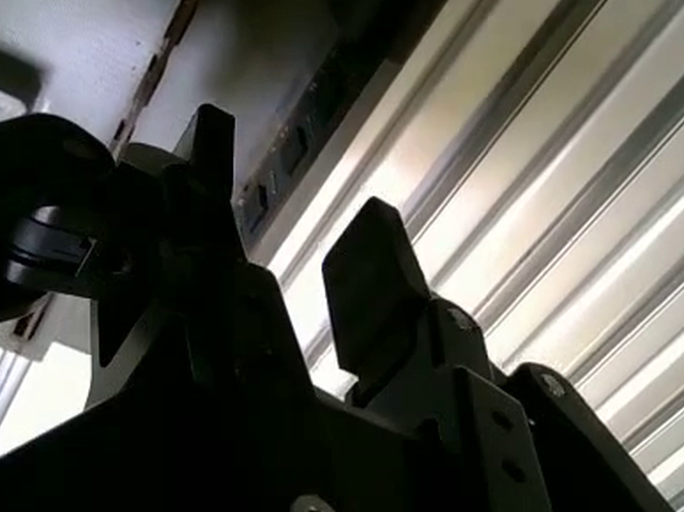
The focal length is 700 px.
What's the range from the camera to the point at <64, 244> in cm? 9.5 cm
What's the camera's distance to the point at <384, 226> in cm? 14.0 cm
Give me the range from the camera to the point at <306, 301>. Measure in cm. 20.6 cm
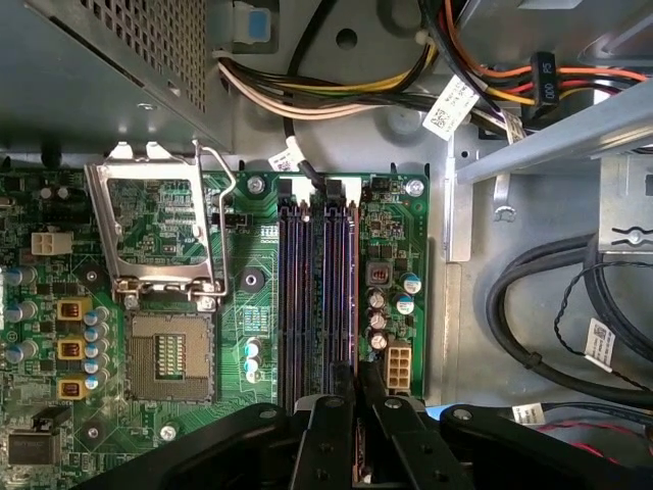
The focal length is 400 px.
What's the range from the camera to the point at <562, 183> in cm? 19.5 cm
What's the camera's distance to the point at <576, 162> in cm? 15.0 cm
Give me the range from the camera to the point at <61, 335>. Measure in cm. 18.7 cm
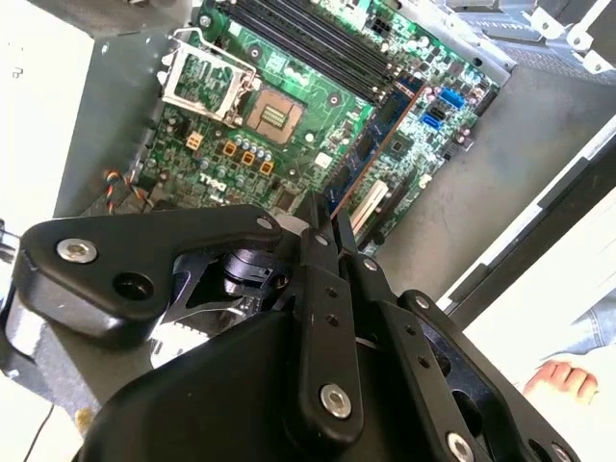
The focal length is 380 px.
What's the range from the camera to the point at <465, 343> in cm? 10.5 cm
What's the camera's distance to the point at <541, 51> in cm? 23.5 cm
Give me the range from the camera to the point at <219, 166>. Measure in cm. 35.5 cm
